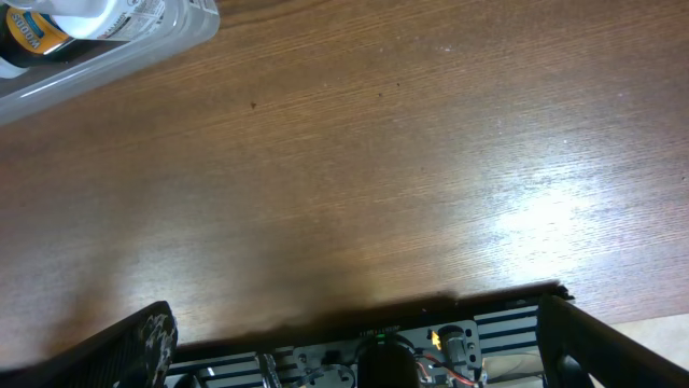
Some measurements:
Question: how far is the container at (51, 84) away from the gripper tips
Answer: About 29.4cm

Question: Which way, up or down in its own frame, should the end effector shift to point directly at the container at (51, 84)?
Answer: Up

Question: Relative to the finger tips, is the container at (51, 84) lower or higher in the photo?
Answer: Higher

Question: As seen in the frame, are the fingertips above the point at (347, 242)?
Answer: No

